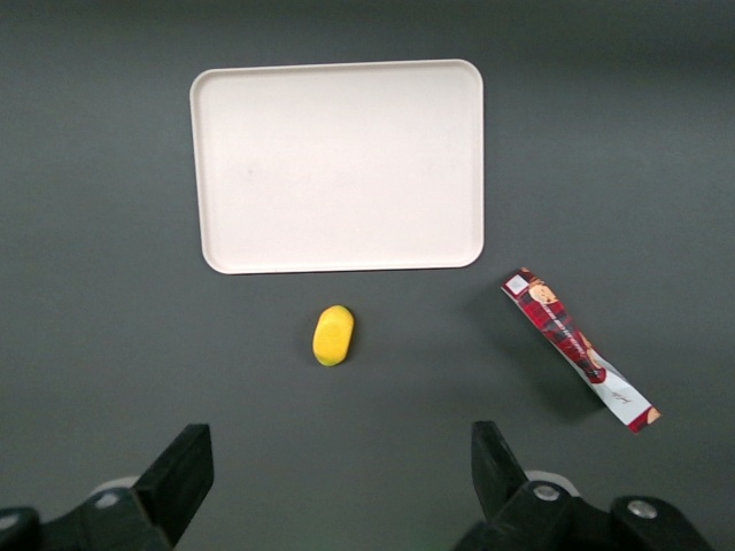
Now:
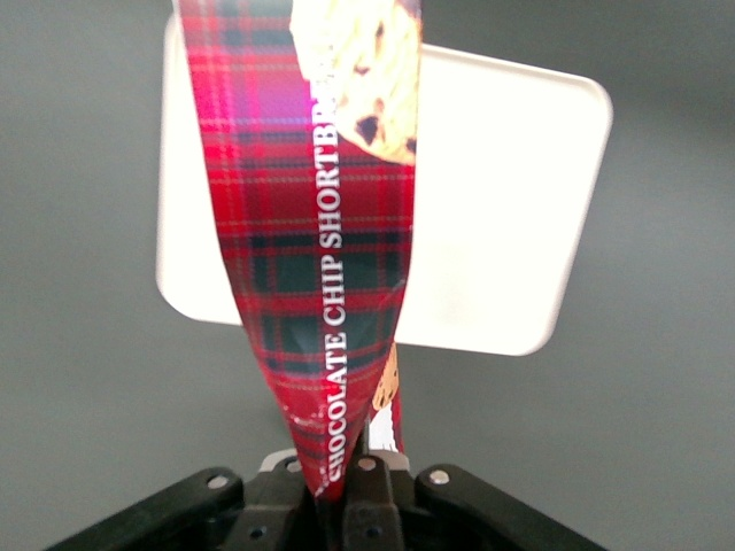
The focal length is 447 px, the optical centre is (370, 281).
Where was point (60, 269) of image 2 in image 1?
[158, 266]
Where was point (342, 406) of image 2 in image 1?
moved
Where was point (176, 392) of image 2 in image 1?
[243, 341]
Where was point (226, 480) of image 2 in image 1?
on the gripper
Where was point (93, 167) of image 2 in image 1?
[170, 194]
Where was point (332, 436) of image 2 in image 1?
moved
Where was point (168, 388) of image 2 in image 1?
[238, 339]
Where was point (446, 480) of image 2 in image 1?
on the gripper
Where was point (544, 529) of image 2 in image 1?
on the gripper
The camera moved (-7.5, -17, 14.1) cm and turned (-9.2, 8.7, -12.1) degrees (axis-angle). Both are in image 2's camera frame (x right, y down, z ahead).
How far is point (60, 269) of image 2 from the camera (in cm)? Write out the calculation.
Same point in image 1: (158, 266)
Lens distortion: small
With the camera's turn undone = (158, 266) rotated by (9.2, -8.7, 12.1) degrees = (78, 131)
Parallax in y = 131 - 269 = -138 px
Pixels from centre = 131 - 281 = -150 px
Depth = (focal length · move down - pixels from centre · move ahead) / parallax = (447 · (-17) - (-150) · 14.1) / (-138) = (-7599 - (-2115)) / (-138) = -5484 / (-138) = 39.7 cm
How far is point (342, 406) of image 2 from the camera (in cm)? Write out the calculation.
Same point in image 1: it moved, so can't triangulate
Depth ≈ 9.9 cm
